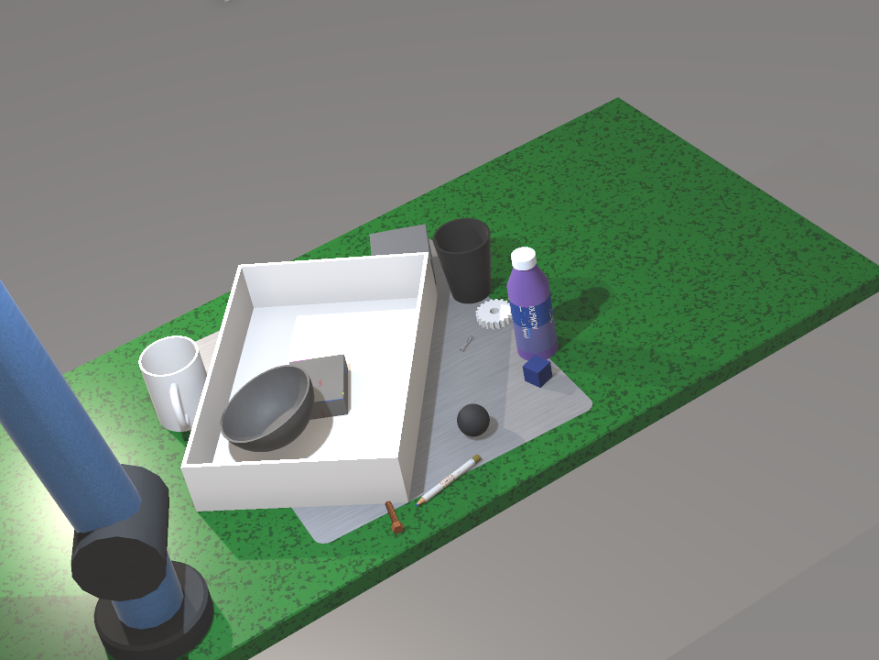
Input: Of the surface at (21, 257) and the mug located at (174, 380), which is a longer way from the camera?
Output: That's the surface at (21, 257).
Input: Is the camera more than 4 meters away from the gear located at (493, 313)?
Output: no
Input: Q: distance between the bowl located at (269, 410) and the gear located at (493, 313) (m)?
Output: The distance is about 0.32 meters.
